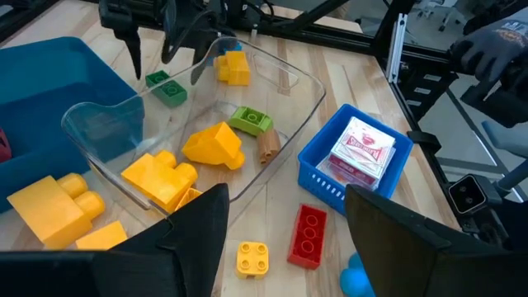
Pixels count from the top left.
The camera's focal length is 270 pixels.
Question: Give me the width of the red brick, please.
Answer: ~3.5 cm

Question: I want to know how far the red brick is from the camera.
Answer: ~30.5 cm

Question: wondering how long the red brick is
Answer: ~6.8 cm

